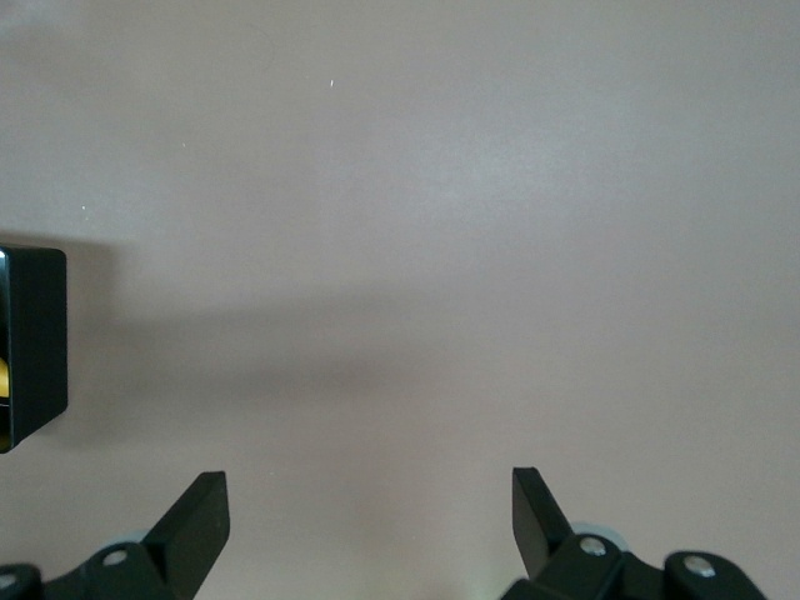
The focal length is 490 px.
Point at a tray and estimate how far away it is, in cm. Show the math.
Location: (31, 344)
Opposite edges: (34, 248), (34, 431)
Apparent span = 431 − 248 = 183 px
Real span ≈ 22.3 cm
Depth = focal length × real span / apparent span = 490 × 22.3 / 183 = 59.7 cm
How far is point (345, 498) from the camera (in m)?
0.665
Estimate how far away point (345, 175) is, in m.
0.601
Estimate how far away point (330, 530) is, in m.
0.673
